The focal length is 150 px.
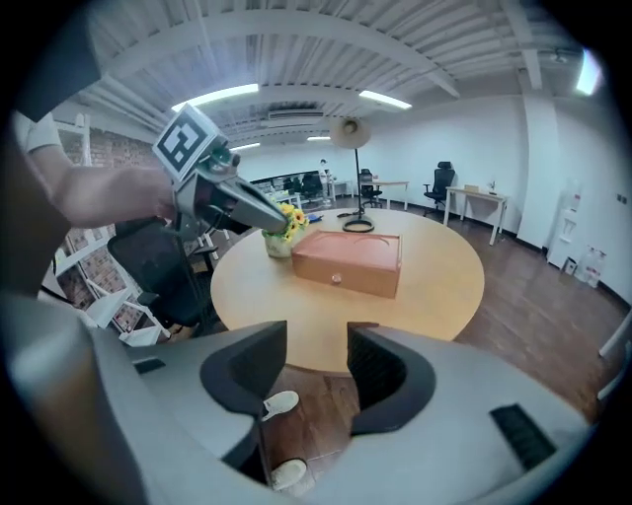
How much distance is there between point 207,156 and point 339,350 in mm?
320

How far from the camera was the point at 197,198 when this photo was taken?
14.1 centimetres

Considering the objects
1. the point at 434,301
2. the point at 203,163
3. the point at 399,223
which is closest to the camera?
the point at 203,163

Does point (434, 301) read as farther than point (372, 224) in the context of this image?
No

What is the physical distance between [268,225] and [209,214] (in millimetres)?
76

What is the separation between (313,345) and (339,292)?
12.6cm

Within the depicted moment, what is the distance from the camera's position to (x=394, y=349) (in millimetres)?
54

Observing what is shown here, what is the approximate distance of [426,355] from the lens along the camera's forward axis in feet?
0.151

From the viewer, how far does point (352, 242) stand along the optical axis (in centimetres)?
35.0

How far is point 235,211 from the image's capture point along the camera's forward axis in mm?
168

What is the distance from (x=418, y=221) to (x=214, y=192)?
2.502 feet

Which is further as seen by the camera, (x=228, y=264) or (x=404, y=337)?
(x=228, y=264)

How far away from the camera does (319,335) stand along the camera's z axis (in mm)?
227

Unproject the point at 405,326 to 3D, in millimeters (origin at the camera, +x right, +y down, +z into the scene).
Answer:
(147, 126, 210)

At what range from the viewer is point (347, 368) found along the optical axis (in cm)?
17.3

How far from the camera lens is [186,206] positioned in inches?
5.44

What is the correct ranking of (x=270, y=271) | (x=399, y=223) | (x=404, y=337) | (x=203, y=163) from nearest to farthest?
(x=404, y=337), (x=203, y=163), (x=270, y=271), (x=399, y=223)

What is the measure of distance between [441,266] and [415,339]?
37.8 cm

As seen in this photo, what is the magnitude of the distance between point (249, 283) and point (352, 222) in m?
0.521

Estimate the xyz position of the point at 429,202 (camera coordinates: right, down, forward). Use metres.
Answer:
(2.825, -1.215, 3.121)

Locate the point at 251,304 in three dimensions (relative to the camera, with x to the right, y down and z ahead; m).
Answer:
(-0.145, 0.119, 0.307)

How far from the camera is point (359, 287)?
0.972 ft

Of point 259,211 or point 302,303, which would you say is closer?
point 259,211
